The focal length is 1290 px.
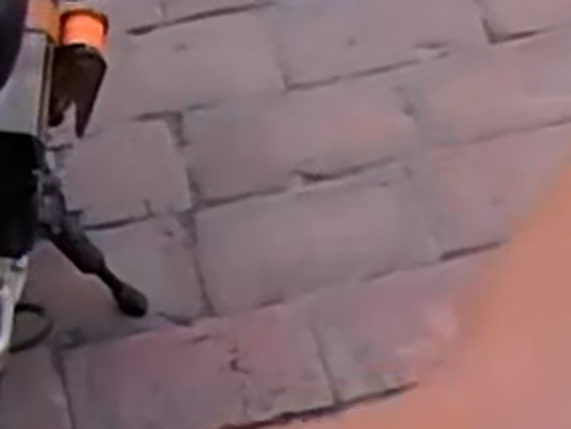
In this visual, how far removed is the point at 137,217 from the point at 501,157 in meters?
0.40

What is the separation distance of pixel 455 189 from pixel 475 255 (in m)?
0.09

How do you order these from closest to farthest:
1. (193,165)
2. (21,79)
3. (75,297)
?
(21,79) → (75,297) → (193,165)

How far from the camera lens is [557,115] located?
1452 millimetres

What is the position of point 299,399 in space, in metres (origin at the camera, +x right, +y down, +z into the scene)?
(0.013, 0.183, 1.291)

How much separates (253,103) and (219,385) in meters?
0.34

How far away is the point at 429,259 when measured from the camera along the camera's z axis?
1352 millimetres

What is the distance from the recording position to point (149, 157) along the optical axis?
54.65 inches

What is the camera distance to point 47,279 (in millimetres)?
1242

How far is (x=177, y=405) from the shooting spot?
1275mm

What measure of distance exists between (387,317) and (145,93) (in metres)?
0.36

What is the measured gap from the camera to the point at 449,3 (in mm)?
1569

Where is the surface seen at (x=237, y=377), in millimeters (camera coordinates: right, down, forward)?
(-48, 161, 1289)

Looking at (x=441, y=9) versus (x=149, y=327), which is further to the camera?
(x=441, y=9)

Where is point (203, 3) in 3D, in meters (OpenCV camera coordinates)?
(-0.098, -0.254, 1.534)

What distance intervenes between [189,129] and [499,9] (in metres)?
0.42

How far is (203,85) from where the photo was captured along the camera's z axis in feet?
4.76

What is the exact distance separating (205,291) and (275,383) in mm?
114

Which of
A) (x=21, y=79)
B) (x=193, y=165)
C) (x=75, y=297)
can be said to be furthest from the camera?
(x=193, y=165)

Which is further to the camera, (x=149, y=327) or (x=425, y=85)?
(x=425, y=85)

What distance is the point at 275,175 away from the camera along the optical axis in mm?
1415

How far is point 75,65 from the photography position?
2.666ft

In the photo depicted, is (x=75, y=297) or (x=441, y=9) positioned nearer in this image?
(x=75, y=297)
